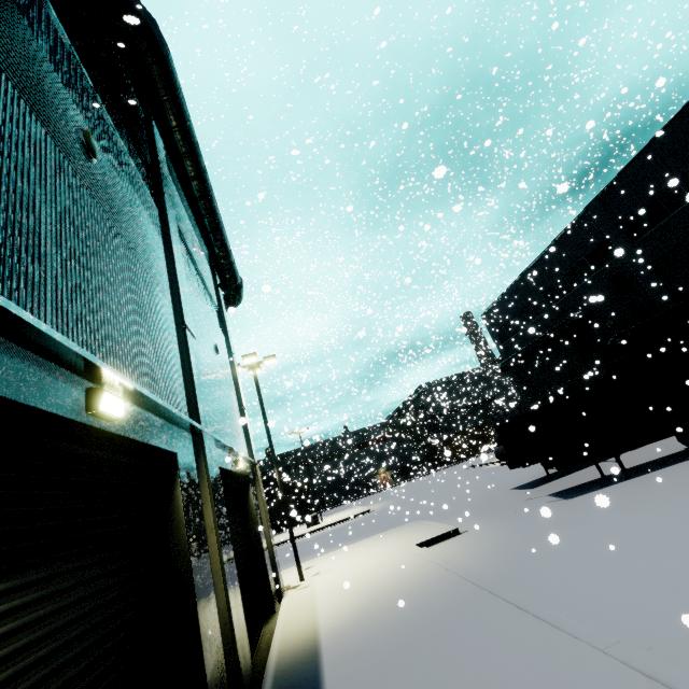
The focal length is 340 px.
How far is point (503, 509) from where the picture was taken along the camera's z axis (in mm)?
15875

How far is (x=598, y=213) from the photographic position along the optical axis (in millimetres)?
23297

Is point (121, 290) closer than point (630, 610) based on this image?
Yes

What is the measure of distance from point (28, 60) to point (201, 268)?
1075cm

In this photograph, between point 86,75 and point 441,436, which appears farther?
point 441,436

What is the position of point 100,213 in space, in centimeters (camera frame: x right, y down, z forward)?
(-367, -197, 518)

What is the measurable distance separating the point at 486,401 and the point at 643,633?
220ft

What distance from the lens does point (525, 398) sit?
114ft

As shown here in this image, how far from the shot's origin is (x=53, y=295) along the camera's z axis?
3443mm

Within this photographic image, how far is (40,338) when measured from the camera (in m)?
2.79

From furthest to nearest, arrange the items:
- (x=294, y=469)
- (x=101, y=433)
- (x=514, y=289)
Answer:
(x=294, y=469) > (x=514, y=289) > (x=101, y=433)

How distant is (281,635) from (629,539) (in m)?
9.08

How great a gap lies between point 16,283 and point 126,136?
24.4ft

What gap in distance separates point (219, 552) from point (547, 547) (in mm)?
8868

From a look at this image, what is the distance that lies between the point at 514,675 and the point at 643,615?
8.47 ft

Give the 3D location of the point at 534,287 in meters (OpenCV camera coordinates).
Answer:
(16.62, -4.94, 30.14)

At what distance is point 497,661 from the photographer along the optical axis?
16.9 ft

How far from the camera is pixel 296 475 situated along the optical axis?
2361 inches

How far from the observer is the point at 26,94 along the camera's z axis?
391 cm

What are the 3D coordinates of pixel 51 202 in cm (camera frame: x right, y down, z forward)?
(-327, -158, 385)

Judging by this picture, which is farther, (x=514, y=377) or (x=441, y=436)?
(x=441, y=436)

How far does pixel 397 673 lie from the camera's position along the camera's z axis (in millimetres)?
5695

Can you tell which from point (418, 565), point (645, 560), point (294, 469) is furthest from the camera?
point (294, 469)
